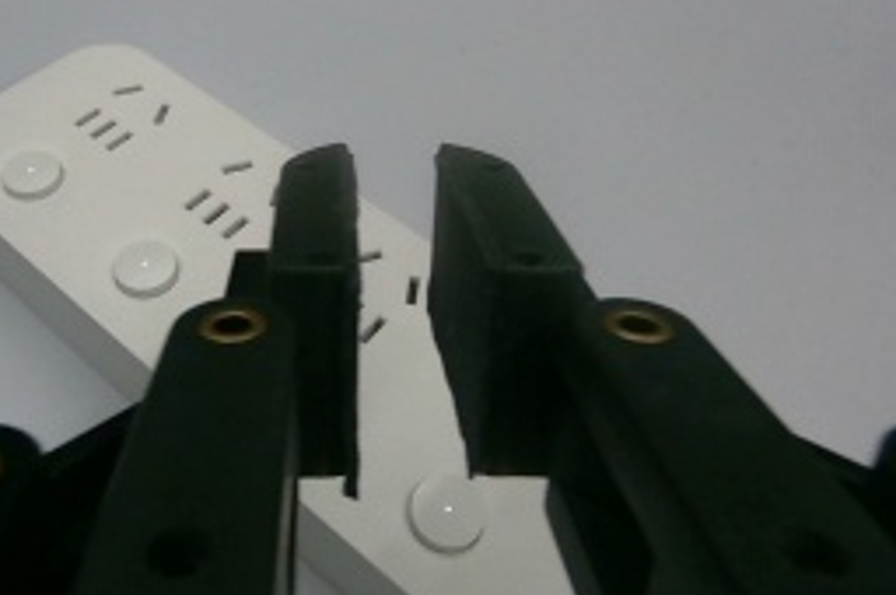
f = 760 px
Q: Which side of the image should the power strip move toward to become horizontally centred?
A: right
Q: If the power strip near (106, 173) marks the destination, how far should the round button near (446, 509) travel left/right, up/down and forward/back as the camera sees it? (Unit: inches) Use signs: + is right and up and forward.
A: (-3.1, 2.7, 1.9)
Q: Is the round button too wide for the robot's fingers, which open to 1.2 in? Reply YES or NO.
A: NO
